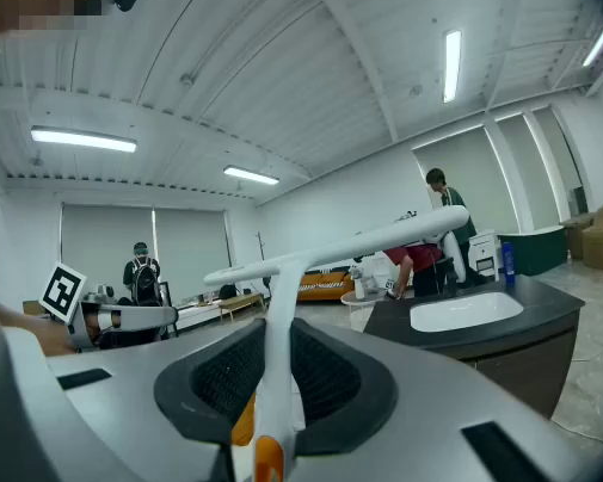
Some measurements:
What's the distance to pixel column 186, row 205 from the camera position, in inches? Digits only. 132.7
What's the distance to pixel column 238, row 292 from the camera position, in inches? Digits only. 160.9
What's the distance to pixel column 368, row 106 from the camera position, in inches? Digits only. 85.8
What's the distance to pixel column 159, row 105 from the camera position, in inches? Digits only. 49.6
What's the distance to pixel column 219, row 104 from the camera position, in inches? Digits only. 62.1
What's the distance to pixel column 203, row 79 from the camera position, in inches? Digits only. 47.0
